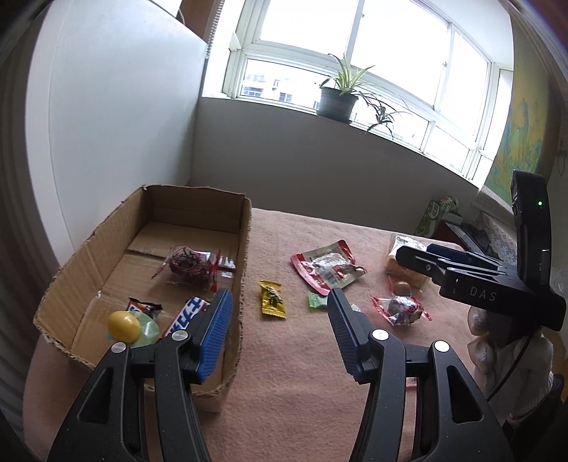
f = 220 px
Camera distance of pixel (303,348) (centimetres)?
19.3 centimetres
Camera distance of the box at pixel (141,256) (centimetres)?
23.7 centimetres
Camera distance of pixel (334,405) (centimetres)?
14.5 centimetres
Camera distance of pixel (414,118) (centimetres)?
134.7 centimetres
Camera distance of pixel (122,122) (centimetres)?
25.4 centimetres
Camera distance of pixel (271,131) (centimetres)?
70.3 centimetres
